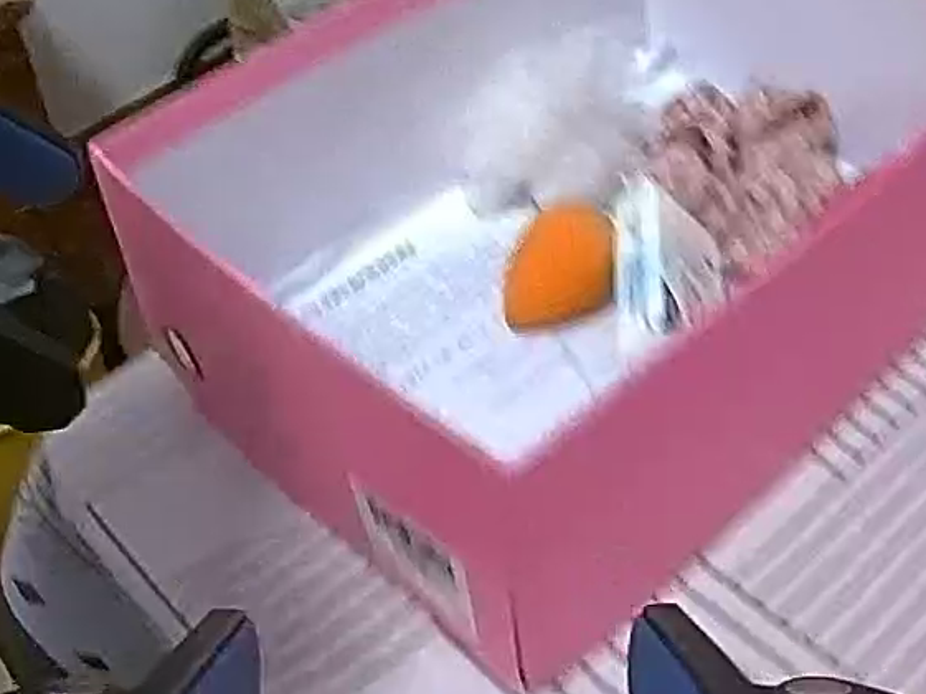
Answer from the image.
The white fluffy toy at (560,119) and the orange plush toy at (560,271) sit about 74 mm from each other.
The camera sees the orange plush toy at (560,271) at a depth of 439 mm.
